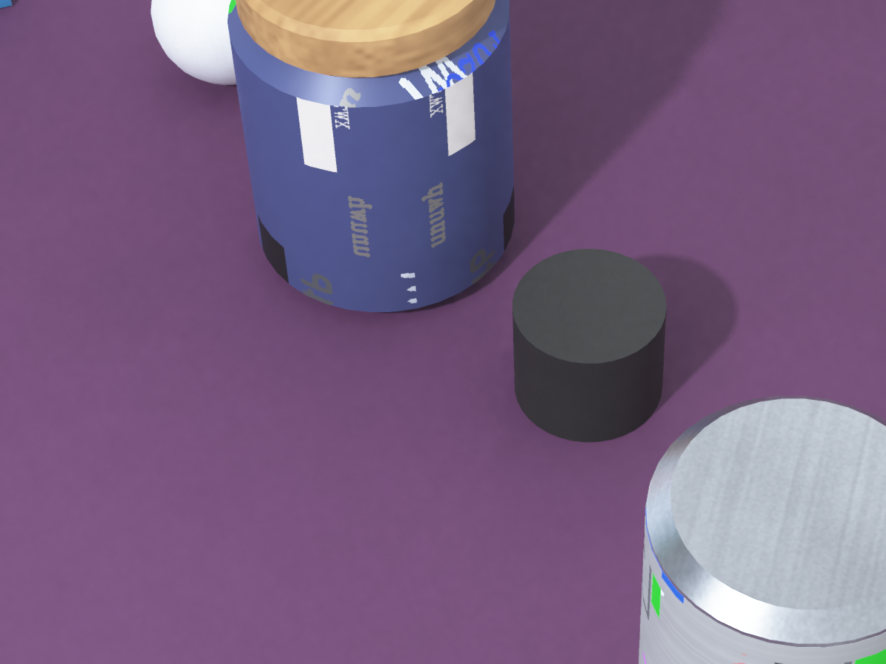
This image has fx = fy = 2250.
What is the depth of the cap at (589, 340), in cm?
56.2
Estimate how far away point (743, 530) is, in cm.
38.0
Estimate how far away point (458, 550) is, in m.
0.544
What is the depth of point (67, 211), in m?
0.625
